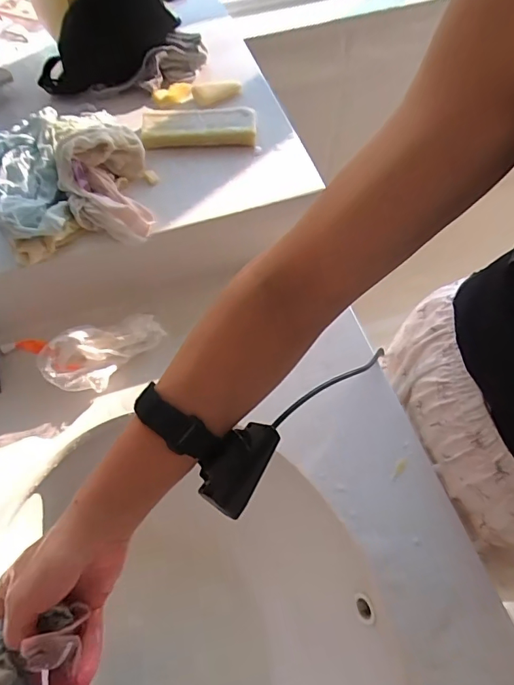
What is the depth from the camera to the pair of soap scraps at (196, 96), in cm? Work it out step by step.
Edge pixels: (152, 94), (241, 92)
Real size parallel to the image plane ≈ 11.2 cm
Size in the image = √((241 - 152)² + (94 - 92)²) = 89 px
Focal length ≈ 460 px
Depth = focal length × real size / size in the image = 460 × 11.2 / 89 = 57.9 cm
